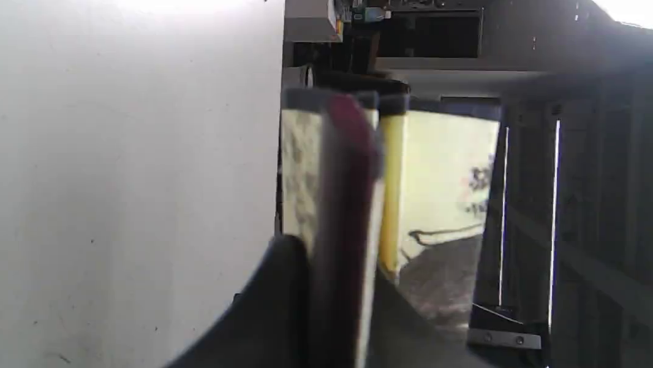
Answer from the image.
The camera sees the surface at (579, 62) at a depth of 4.9 m.
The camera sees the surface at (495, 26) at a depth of 6.1 m.
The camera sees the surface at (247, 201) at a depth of 0.6 m.
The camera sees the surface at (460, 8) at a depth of 6.2 m.
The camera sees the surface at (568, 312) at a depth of 5.1 m.
